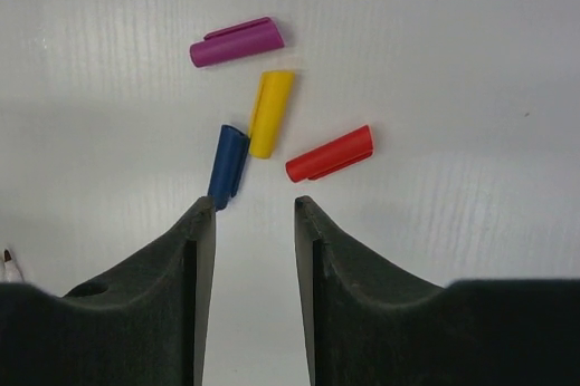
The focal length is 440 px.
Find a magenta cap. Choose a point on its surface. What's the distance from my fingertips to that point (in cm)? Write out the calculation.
Where the fingertips would meet: pixel (254, 205), depth ≈ 15.0 cm
Magenta cap: pixel (256, 36), depth ≈ 18.8 cm
Ahead = object depth - fingertip depth = 18.8 - 15.0 = 3.8 cm
Right of the fingertips ≈ 0.1 cm
Down from the fingertips ≈ -6.8 cm
Straight-line distance = √(ahead² + right² + down²) = √(3.8² + 0.1² + (-6.8)²) = 7.8 cm
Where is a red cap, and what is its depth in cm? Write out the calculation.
Pixel: (351, 147)
Edge pixels: (289, 177), (371, 139)
Span in pixels = √((371 - 289)² + (177 - 139)²) = 90 px
Physical span ≈ 4.1 cm
Distance from the camera = focal length · physical span / span in pixels = 440 · 4.1 / 90 = 20.0 cm
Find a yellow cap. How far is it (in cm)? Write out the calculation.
Pixel: (276, 83)
Edge pixels: (257, 156), (278, 72)
Span in pixels = √((278 - 257)² + (156 - 72)²) = 87 px
Physical span ≈ 4.0 cm
Distance from the camera = focal length · physical span / span in pixels = 440 · 4.0 / 87 = 20.2 cm
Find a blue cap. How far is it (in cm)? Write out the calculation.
Pixel: (231, 153)
Edge pixels: (214, 165), (241, 171)
Span in pixels = √((241 - 214)² + (171 - 165)²) = 28 px
Physical span ≈ 1.3 cm
Distance from the camera = focal length · physical span / span in pixels = 440 · 1.3 / 28 = 20.4 cm
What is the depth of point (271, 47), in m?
0.190
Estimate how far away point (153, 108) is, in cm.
21.6
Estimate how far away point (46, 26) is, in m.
0.215
